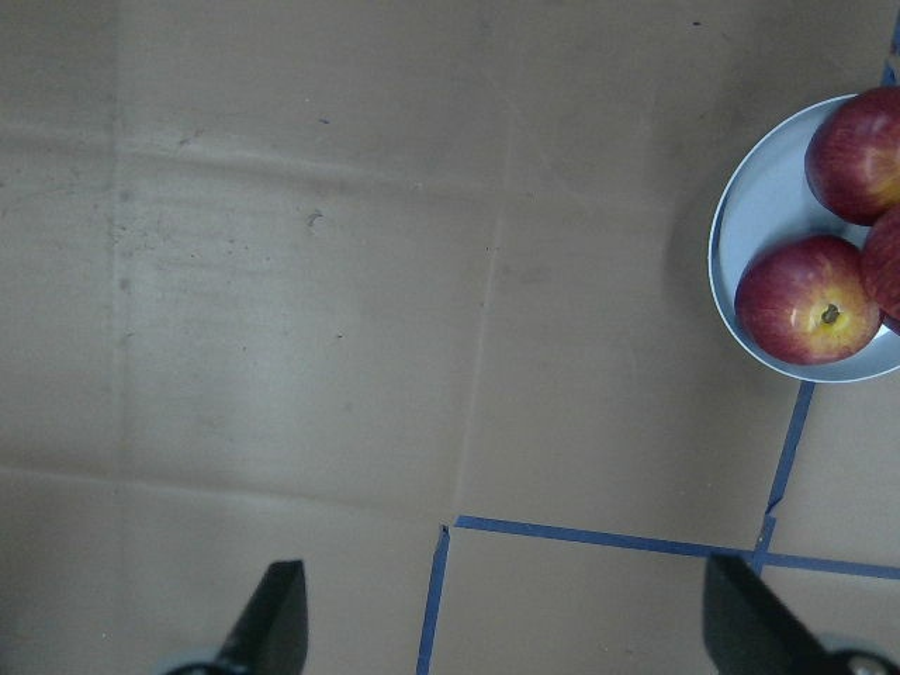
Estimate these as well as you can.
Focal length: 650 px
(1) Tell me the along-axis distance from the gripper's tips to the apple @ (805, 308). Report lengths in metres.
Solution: Roughly 0.216 m ahead of the tips.
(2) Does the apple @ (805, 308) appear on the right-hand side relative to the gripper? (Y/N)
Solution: Y.
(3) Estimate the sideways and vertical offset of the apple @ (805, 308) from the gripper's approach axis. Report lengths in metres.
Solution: It's 0.188 m right and 0.055 m up in the gripper's frame.
